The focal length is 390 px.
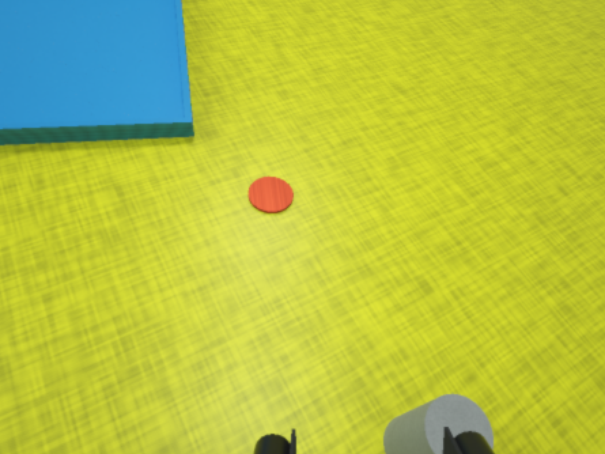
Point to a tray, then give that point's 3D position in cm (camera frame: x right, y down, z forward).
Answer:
(41, 57), at (-16.6, -10.7, 26.3)

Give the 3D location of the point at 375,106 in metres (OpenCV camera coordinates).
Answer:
(0.053, -0.084, 0.282)

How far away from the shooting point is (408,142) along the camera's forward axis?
26.5 centimetres

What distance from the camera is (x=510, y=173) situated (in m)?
0.260

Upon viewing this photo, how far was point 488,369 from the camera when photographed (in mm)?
181

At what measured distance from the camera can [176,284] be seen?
18.8 centimetres

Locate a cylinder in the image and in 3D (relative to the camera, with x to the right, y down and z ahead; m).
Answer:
[424, 430], at (0.040, 0.066, 0.120)

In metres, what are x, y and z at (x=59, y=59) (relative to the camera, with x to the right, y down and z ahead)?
(-0.156, -0.107, 0.265)

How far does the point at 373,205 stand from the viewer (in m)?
0.230

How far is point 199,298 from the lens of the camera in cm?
18.5

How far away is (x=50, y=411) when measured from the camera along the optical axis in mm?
152

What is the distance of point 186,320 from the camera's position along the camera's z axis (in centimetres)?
17.9

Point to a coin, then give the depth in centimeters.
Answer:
(271,195), 22.3 centimeters
